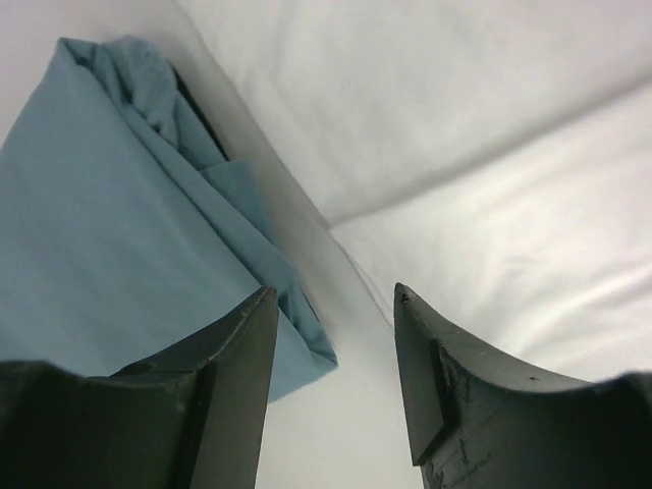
Query: Say which is nearer to the lens: the point at x=281, y=73 or the point at x=445, y=20.
Result: The point at x=445, y=20.
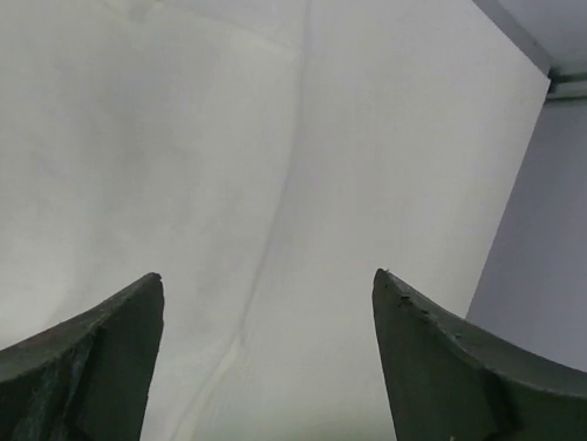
Query: Say which is nearer to the lens: the point at x=398, y=41 or the point at x=170, y=14.
Result: The point at x=170, y=14.
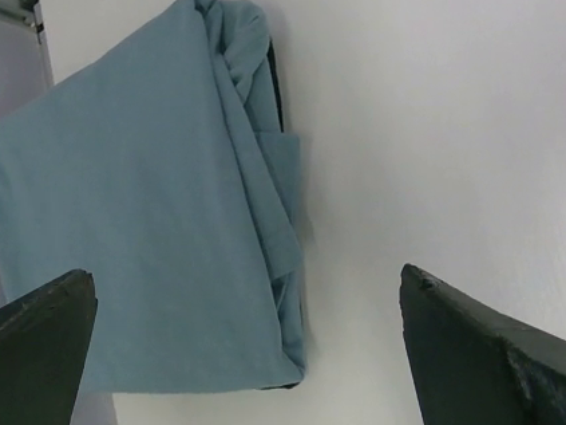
Query: Say which is nearer to the lens: the point at x=3, y=169 or the point at x=349, y=256.
Result: The point at x=349, y=256.
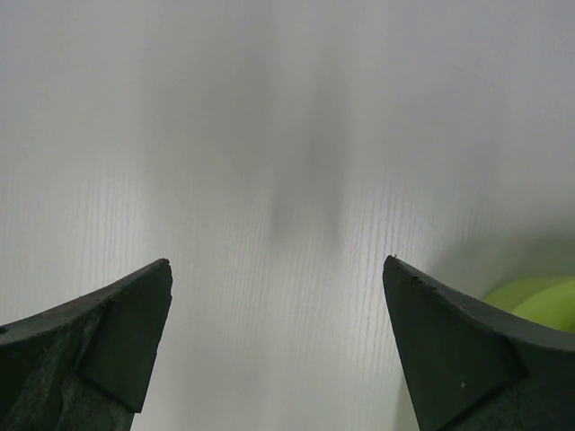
Query: Say which is nearer to the lens: the point at x=89, y=407 or the point at x=455, y=231.
Result: The point at x=89, y=407.
